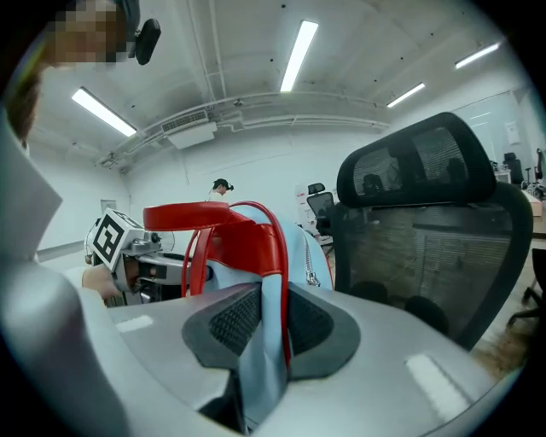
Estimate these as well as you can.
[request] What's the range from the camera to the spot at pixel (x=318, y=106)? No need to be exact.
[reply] Approx. 257 centimetres.
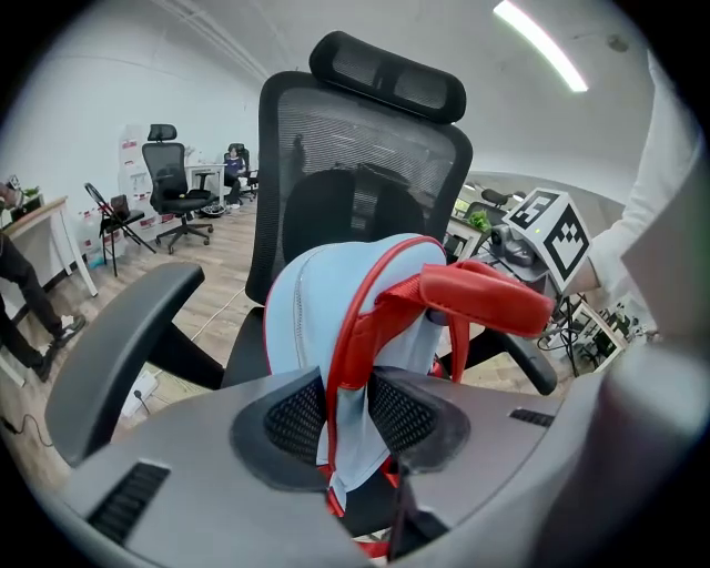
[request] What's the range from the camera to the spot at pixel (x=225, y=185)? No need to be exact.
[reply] Approx. 241 centimetres.
